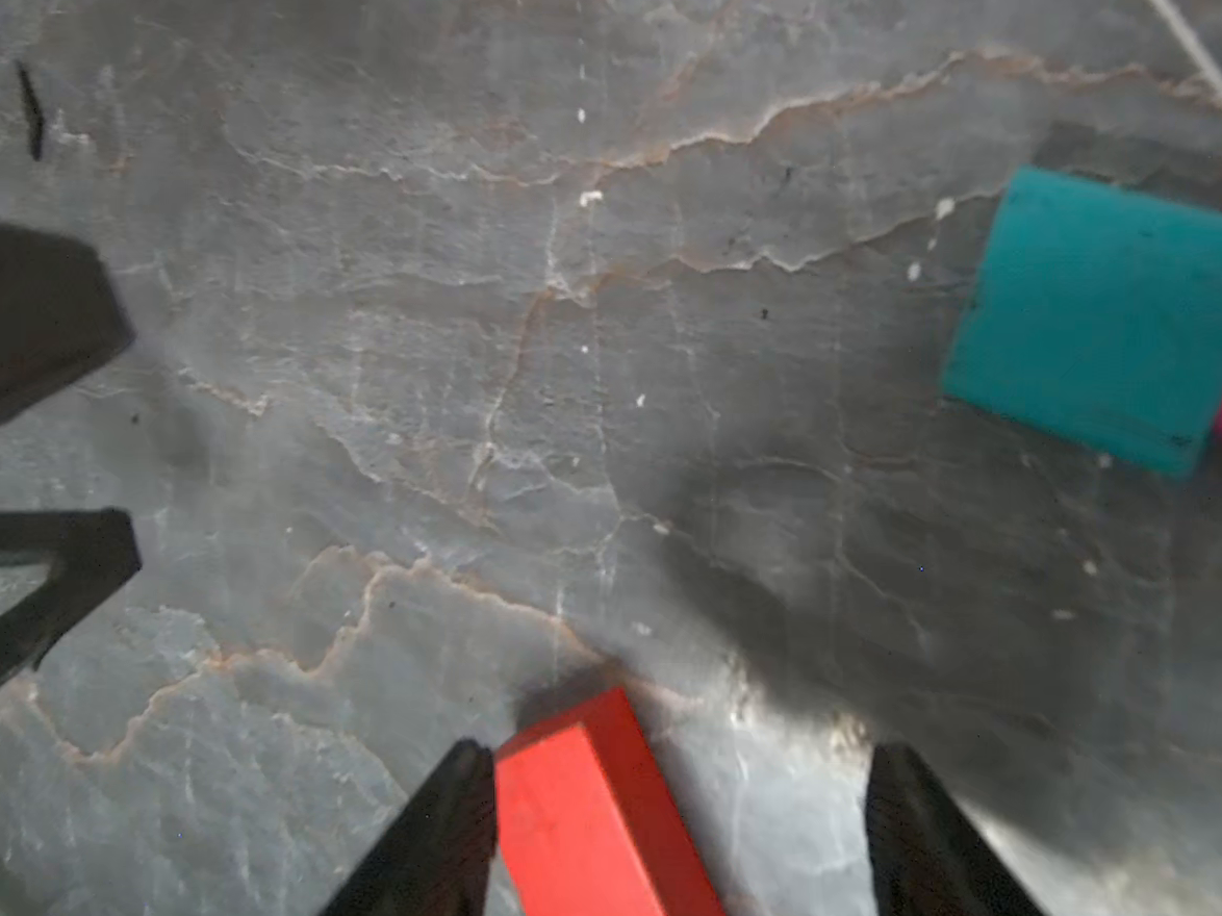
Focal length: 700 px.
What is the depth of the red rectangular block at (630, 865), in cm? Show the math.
Actual size ≈ 3.2 cm
Endpoints: (526, 912), (689, 840)
Apparent size = √((689 - 526)² + (912 - 840)²) = 178 px
Depth = focal length × actual size / apparent size = 700 × 3.2 / 178 = 12.6 cm
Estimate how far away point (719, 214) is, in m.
0.124
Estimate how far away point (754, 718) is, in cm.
12.6
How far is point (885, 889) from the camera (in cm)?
8.2
